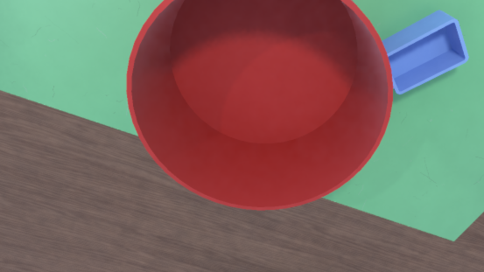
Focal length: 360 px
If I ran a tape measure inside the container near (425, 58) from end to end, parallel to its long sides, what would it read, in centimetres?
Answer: roughly 7.5 cm
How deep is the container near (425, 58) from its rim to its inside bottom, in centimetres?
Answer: roughly 3.7 cm
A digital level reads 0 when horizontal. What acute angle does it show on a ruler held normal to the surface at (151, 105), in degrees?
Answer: roughly 1°
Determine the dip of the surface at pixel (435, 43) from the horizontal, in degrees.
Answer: roughly 0°
